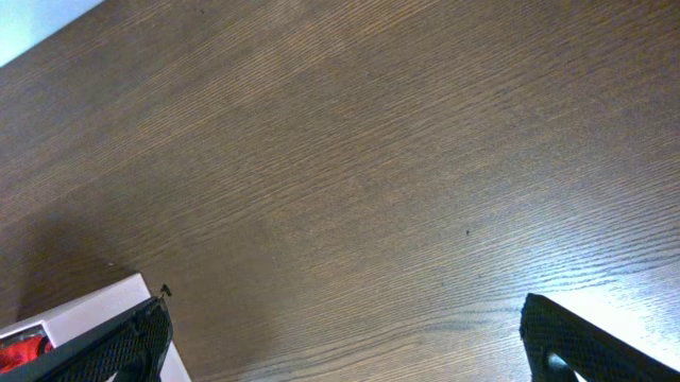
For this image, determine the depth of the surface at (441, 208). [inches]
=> Around 12.1 inches
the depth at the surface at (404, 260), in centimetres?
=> Around 31.9 centimetres
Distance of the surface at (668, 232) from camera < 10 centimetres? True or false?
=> False
